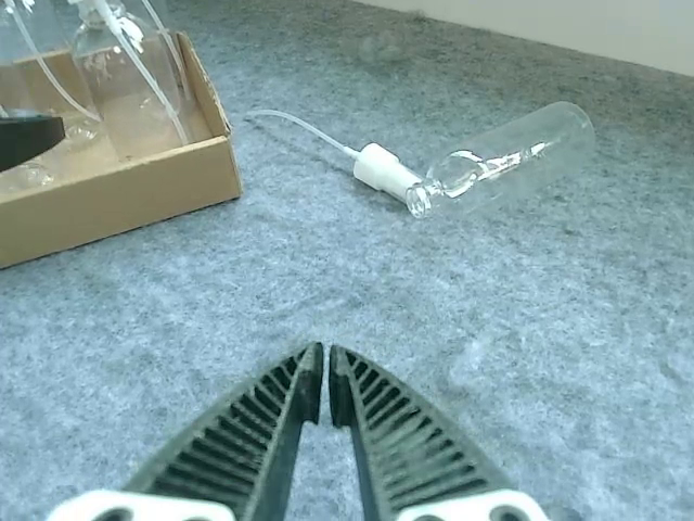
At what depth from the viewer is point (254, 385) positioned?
0.353 ft

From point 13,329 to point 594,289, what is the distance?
0.28 metres

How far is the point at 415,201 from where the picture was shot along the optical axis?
27.0 cm

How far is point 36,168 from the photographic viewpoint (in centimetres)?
29.3

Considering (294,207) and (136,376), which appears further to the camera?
(294,207)

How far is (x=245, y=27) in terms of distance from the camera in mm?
436

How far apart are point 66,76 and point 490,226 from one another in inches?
11.44

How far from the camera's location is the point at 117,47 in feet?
0.74

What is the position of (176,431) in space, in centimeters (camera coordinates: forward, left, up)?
(19.4, 7.2, -6.7)

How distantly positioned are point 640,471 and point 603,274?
0.10 meters

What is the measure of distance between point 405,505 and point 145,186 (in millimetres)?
223

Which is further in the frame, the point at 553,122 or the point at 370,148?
the point at 553,122

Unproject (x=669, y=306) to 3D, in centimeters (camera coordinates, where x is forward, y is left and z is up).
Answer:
(22.9, -14.5, -2.1)

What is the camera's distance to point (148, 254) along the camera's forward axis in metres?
0.26

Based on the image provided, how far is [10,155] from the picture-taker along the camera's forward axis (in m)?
0.22

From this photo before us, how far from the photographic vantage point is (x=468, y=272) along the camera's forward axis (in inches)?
9.66

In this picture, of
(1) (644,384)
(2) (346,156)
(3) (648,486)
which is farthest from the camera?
(2) (346,156)

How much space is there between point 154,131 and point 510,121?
8.88 inches

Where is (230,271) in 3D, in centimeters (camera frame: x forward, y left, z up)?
(24.9, 6.5, -0.5)

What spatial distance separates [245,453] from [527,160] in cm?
26.7

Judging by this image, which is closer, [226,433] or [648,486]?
[226,433]

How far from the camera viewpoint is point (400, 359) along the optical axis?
0.700ft

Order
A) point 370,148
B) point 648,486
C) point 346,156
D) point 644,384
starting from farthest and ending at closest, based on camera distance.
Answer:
point 346,156, point 370,148, point 644,384, point 648,486
